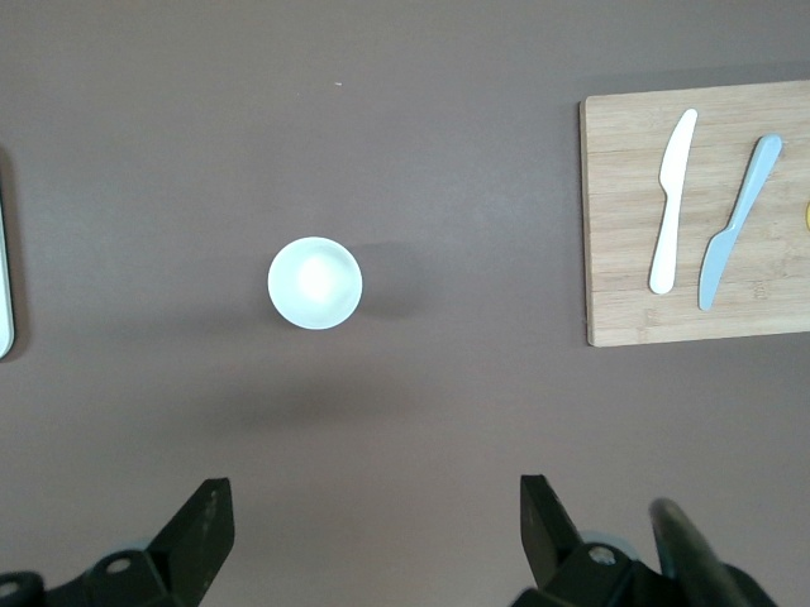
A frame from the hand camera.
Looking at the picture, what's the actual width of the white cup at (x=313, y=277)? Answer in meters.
Looks like 0.076 m.
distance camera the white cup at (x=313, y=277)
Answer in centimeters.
The depth is 43.9 cm.
